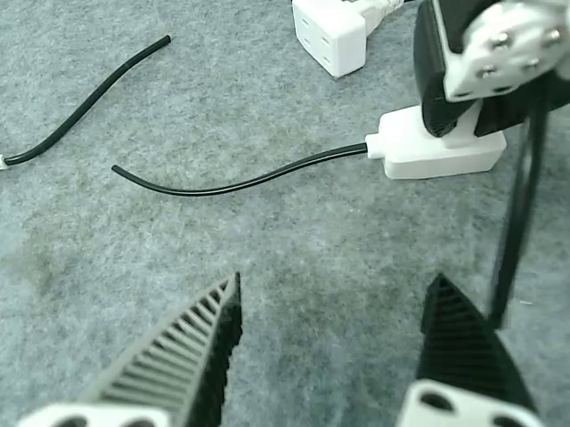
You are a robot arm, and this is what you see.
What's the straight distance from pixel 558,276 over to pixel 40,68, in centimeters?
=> 32.2 cm
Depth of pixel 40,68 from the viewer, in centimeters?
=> 27.5 cm
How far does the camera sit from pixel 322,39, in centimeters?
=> 20.8 cm
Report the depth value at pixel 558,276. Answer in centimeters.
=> 15.4 cm
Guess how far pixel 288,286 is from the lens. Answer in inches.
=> 6.8 in
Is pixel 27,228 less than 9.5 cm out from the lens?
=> No
